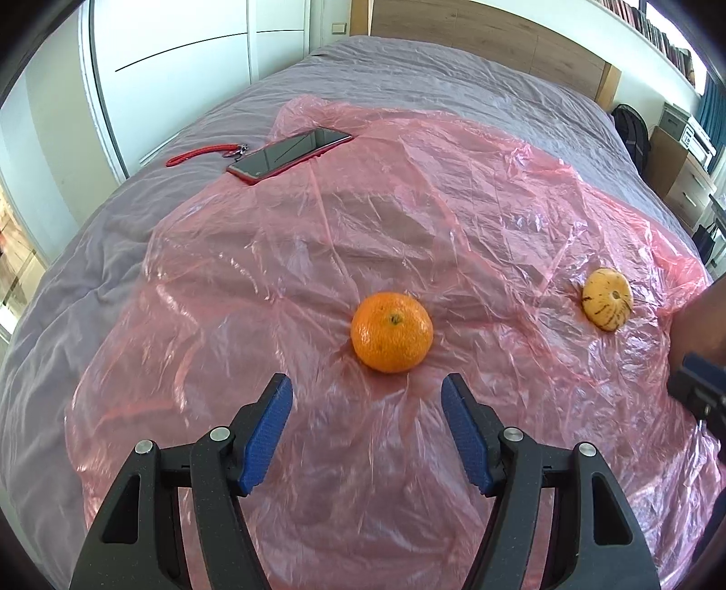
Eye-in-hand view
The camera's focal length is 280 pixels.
Based on the image, is the orange at pixel (x=391, y=332) less than 10 cm across? (Y/N)
=> Y.
Which vertical direction in the frame gets the red phone over to the orange at pixel (x=391, y=332)?
=> Down.
in the photo, does the orange at pixel (x=391, y=332) have to go down or up to get to the red lanyard?
=> Up.
To be centred horizontally in the shot, must the red lanyard move to the right or to the left?
=> Right.
which way does the orange at pixel (x=391, y=332) need to move to get to the red lanyard? left or right?
=> Left.
